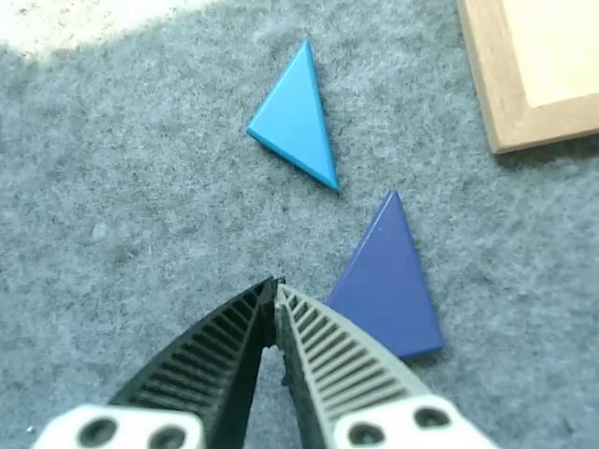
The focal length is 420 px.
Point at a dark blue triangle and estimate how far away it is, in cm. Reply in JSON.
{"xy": [384, 281], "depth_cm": 12.0}
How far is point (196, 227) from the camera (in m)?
0.142
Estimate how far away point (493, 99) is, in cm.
11.9
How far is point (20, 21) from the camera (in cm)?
16.2
